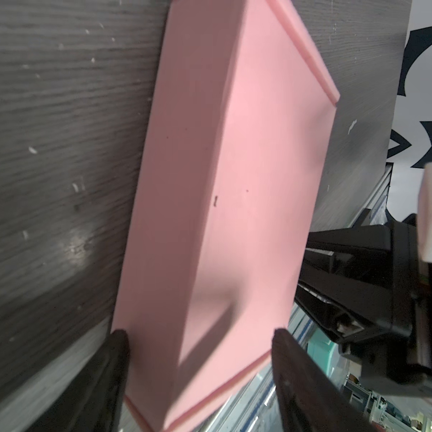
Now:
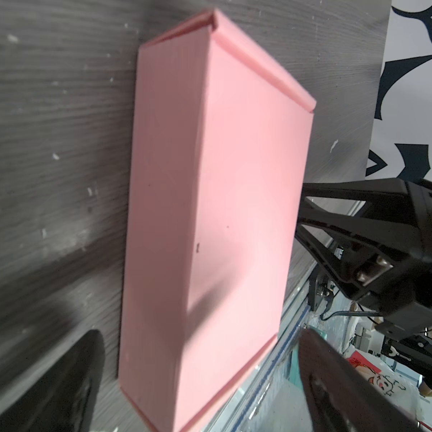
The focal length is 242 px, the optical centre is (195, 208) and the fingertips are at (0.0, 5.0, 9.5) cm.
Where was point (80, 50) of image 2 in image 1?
[53, 26]
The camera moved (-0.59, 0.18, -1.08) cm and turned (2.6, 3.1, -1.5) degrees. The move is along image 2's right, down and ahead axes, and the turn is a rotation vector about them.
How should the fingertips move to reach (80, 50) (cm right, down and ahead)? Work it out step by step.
In image 1: (53, 26)
Lens distortion: small
Corrected for the turn = (53, 26) rotated by (-2.6, -3.1, 1.5) degrees = (45, 33)
Shift in x = 45 - 80 = -35 px
Pixels from centre = 45 - 195 = -150 px
Depth = (focal length * move right - pixels from centre * move ahead) / shift = (242 * (-0.59) - (-150) * (-1.08)) / (-35) = (-142.78 - 162) / (-35) = -304.78 / (-35) = 8.7 cm
Right of the camera ≈ -4.2 cm
Down from the camera ≈ -5.3 cm
From the fingertips = (right, down, depth) - fingertips = (-4.2, -5.3, 8.7) - (0.0, 5.0, 9.5) = (-4.2, -10.3, -0.8) cm
Between the fingers? no
